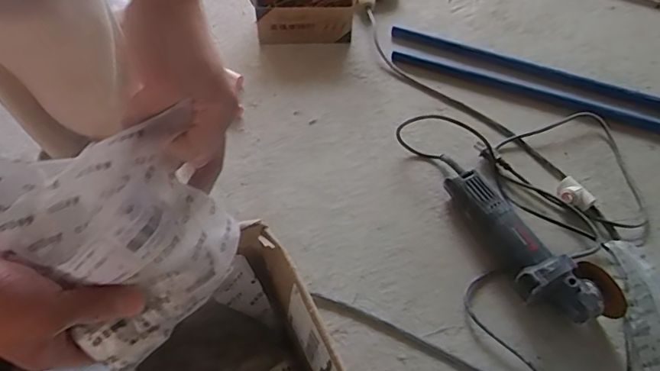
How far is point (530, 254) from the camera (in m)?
0.658
